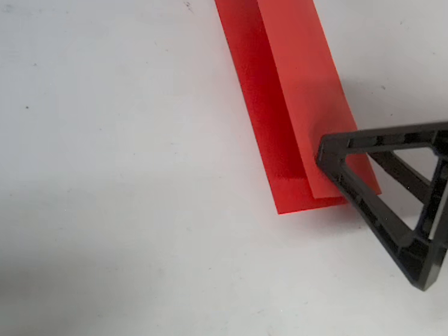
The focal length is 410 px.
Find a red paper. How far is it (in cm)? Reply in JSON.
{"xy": [282, 60], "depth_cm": 20.2}
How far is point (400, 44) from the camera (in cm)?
33.4
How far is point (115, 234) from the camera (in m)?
0.167
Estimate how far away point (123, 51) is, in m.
0.198
